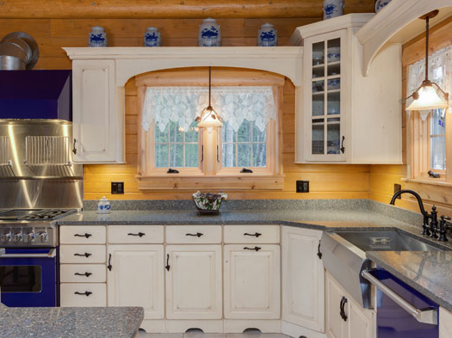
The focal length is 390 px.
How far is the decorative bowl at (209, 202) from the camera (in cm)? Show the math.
Edges: (191, 197), (227, 198)
True size ≈ 30.1 cm
Size in the image = √((227 - 191)² + (198 - 197)²) = 36 px
Depth = focal length × true size / size in the image = 390 × 30.1 / 36 = 326.1 cm
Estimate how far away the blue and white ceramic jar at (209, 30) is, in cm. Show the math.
Edges: (209, 18), (209, 46)
True size ≈ 24.6 cm
Size in the image = 46 - 18 = 28 px
Depth = focal length × true size / size in the image = 390 × 24.6 / 28 = 342.6 cm
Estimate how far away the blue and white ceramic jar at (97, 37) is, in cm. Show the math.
Edges: (97, 25), (97, 47)
True size ≈ 18.7 cm
Size in the image = 47 - 25 = 22 px
Depth = focal length × true size / size in the image = 390 × 18.7 / 22 = 331.5 cm
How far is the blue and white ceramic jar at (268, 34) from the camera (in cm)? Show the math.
Edges: (267, 22), (267, 46)
True size ≈ 20.6 cm
Size in the image = 46 - 22 = 24 px
Depth = focal length × true size / size in the image = 390 × 20.6 / 24 = 334.8 cm
